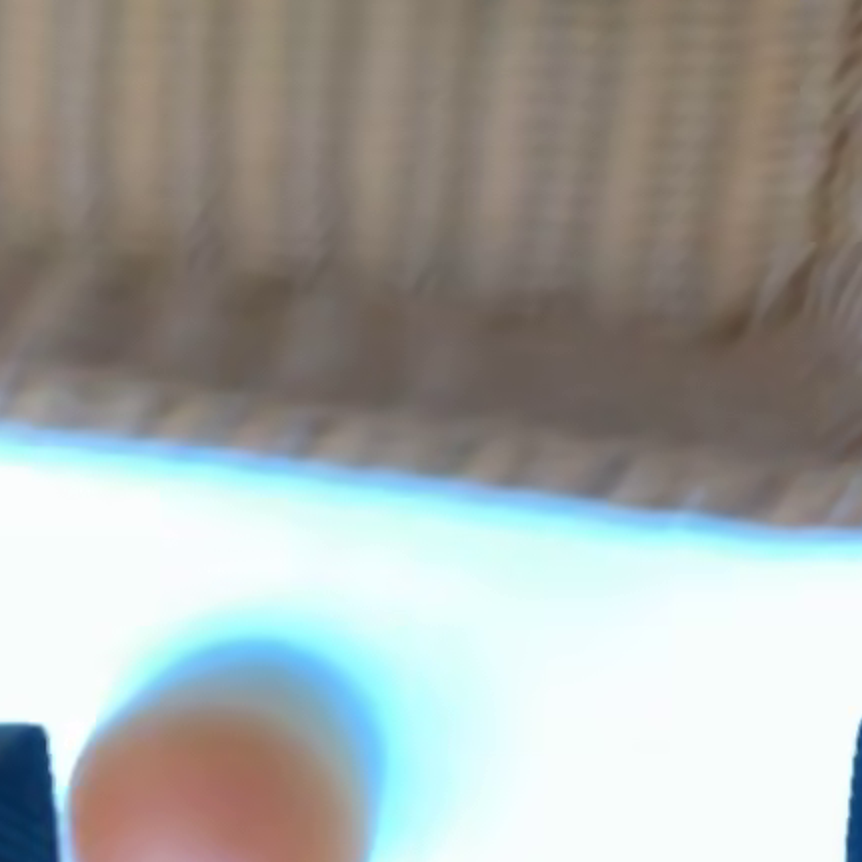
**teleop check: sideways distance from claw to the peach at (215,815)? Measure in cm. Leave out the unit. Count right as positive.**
-4.6

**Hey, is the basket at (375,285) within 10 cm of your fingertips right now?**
no

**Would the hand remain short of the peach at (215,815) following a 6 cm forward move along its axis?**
yes

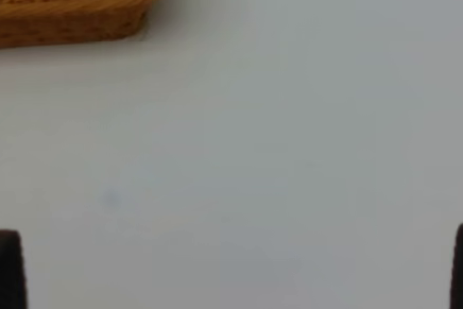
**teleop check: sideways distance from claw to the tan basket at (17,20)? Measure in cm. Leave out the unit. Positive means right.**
-15.8

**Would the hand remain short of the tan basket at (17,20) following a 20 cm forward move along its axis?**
yes

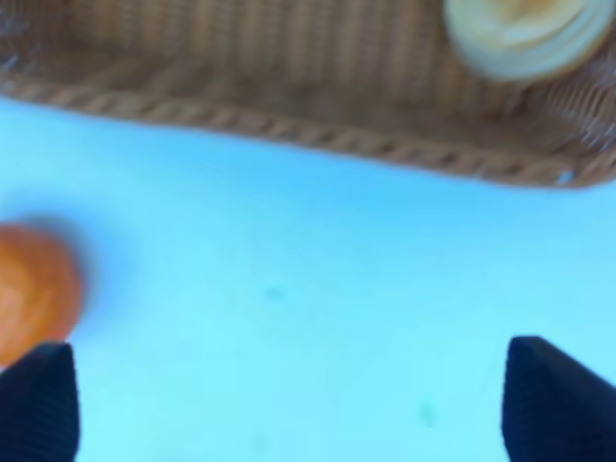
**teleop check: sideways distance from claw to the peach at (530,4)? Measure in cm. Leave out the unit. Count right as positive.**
10.9

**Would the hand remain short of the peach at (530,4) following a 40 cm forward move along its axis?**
no

